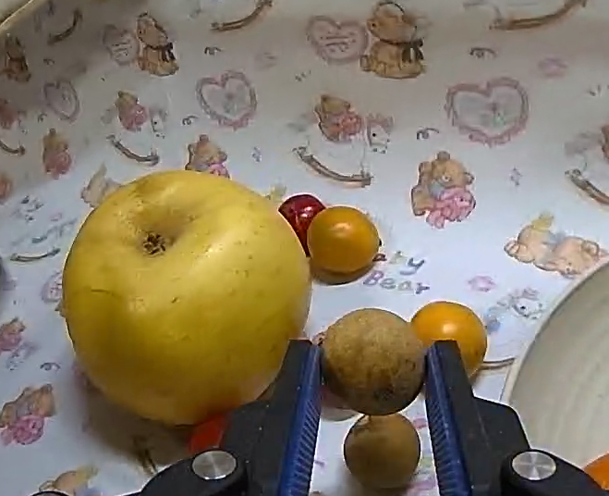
[request] Can you tell me whether the spot at pixel (40, 438) or the spot at pixel (203, 257) is closer to the camera?
[reply] The spot at pixel (203, 257).
[request] Is the spot at pixel (104, 464) nearer the camera than the spot at pixel (522, 380), or is it the reverse?
[reply] The spot at pixel (522, 380).
[request] From the viewpoint of this shot, is the spot at pixel (96, 249) under 3 inches away? True or false?
[reply] False.
[request] Would the spot at pixel (214, 330) be more than 10 inches from the camera in this shot? True or false?
[reply] False.
[request] Checking: how far is the spot at pixel (133, 314) from my camera right now?
[reply] 6.4 inches.
